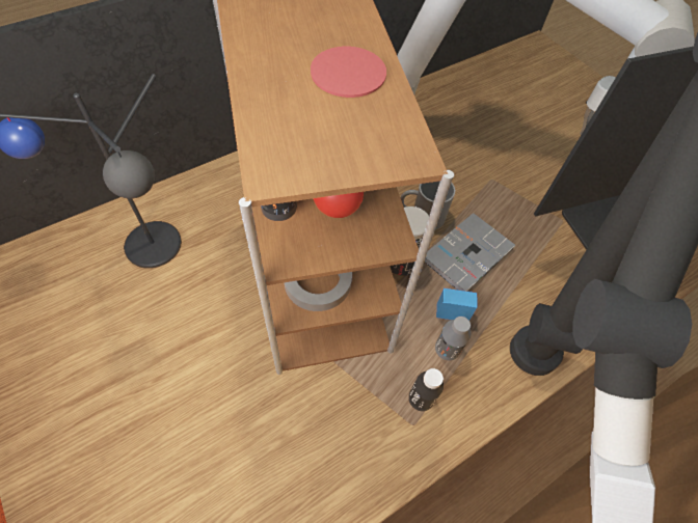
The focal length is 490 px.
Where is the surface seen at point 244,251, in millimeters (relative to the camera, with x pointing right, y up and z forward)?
(-231, 22, 1072)

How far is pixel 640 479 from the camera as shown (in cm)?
47.3

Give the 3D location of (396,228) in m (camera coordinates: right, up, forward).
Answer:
(0.067, 0.047, 0.697)

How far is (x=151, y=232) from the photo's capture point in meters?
1.069

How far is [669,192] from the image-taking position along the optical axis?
0.492 meters

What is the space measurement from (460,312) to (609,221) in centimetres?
35.1

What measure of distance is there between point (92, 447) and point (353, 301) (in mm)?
521

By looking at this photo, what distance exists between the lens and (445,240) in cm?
109.2

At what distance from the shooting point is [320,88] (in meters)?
0.597

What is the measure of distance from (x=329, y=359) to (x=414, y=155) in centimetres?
51.2

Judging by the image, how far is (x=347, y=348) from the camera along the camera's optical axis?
95.2 centimetres

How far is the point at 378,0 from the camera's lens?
1.128m

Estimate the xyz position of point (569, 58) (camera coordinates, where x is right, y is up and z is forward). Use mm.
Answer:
(681, 627, 1509)

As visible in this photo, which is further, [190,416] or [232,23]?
[190,416]

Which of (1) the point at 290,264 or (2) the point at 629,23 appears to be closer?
(1) the point at 290,264

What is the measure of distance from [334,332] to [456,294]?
252 mm

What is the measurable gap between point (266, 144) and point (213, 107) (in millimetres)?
628

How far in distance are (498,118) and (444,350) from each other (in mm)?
736

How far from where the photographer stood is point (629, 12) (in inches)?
34.36

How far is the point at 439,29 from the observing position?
100.3 cm
